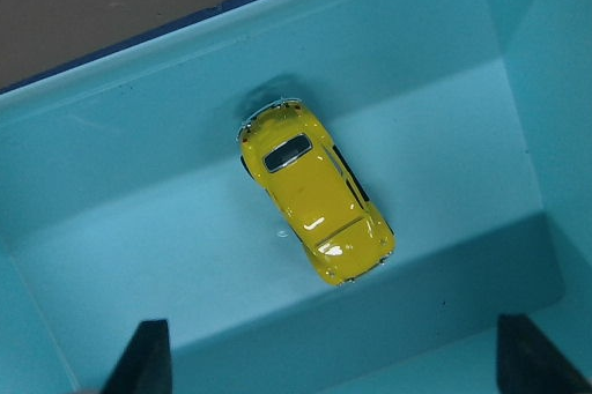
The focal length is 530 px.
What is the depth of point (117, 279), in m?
0.310
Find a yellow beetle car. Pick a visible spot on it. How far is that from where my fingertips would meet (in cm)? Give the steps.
Where the fingertips would meet: at (331, 332), depth ~ 16.0 cm
Yellow beetle car: at (291, 157), depth ~ 26.8 cm
Forward = object depth - fingertip depth = 26.8 - 16.0 = 10.8 cm
Right of the fingertips ~ -1.2 cm
Down from the fingertips ~ -4.7 cm
Total distance = sqrt(forward**2 + right**2 + down**2) = sqrt(10.8**2 + (-1.2)**2 + (-4.7)**2) = 11.8 cm
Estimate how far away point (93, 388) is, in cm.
31.5
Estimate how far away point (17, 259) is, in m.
0.304
